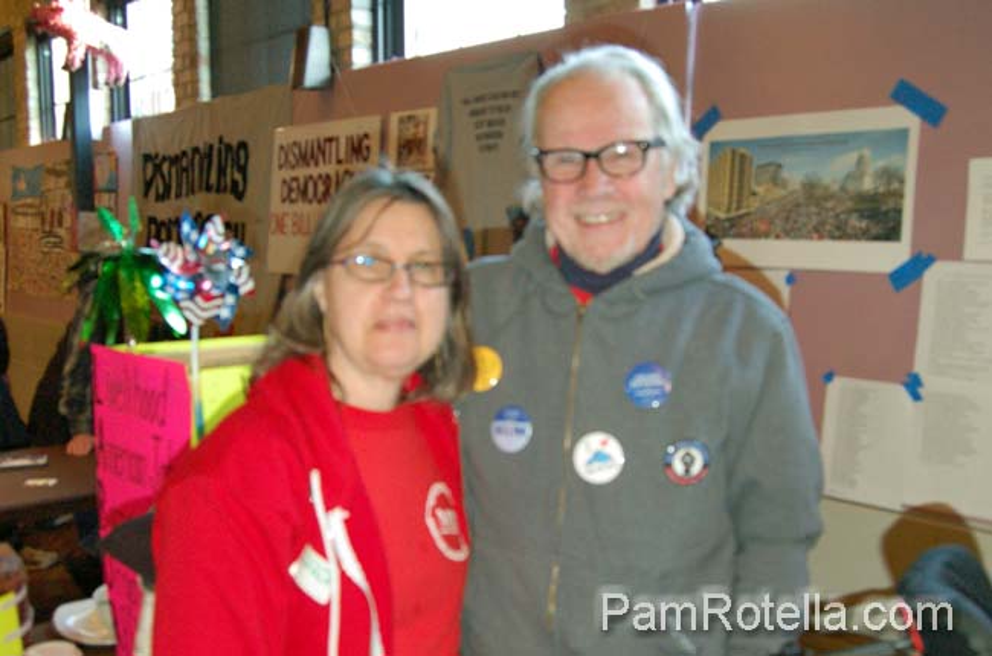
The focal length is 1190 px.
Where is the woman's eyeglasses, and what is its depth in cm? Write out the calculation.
Location: (389, 269)
Endpoints: (328, 263), (454, 275)
Size in pixels = sqrt((454 - 328)^2 + (275 - 263)^2) = 127 px
True size: about 13.6 cm
Depth = focal length * true size / size in pixels = 1190 * 13.6 / 127 = 127.4 cm
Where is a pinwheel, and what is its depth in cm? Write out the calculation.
Location: (205, 284)
Endpoints: (199, 440), (211, 217)
Size in pixels = sqrt((211 - 199)^2 + (440 - 217)^2) = 223 px
True size: about 28.6 cm
Depth = focal length * true size / size in pixels = 1190 * 28.6 / 223 = 152.6 cm
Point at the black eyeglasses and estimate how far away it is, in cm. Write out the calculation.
Location: (603, 157)
Endpoints: (537, 167), (664, 144)
Size in pixels = sqrt((664 - 537)^2 + (167 - 144)^2) = 129 px
True size: about 14.6 cm
Depth = focal length * true size / size in pixels = 1190 * 14.6 / 129 = 134.7 cm
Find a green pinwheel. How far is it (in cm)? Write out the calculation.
Location: (122, 284)
Endpoints: (107, 209), (136, 340)
Size in pixels = sqrt((136 - 107)^2 + (340 - 209)^2) = 134 px
True size: about 20.3 cm
Depth = focal length * true size / size in pixels = 1190 * 20.3 / 134 = 180.3 cm
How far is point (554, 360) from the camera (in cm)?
136.8
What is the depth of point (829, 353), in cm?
194.0
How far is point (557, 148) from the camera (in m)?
1.361
